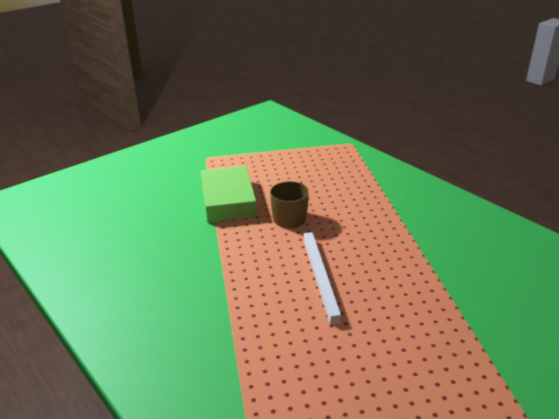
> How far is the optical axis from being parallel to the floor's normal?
approximately 57°
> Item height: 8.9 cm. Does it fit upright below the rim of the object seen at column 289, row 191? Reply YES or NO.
NO
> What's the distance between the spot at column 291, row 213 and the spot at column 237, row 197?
approximately 9.2 cm
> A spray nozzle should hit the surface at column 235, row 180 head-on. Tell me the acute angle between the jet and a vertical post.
approximately 0°
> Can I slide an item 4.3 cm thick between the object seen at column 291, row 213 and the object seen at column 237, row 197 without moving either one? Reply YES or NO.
NO
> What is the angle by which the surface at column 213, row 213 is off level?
approximately 90°
